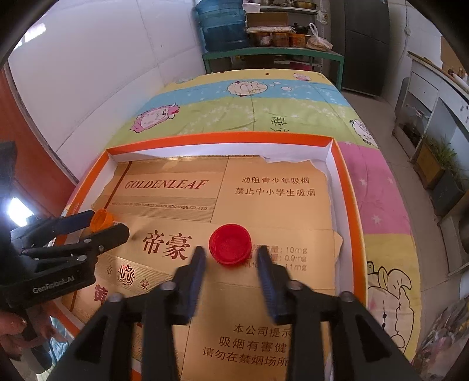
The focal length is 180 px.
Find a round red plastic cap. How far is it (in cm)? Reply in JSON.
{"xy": [230, 242], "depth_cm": 13.0}
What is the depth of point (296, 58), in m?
1.256
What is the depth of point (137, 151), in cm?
21.0
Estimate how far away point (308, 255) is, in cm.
12.3
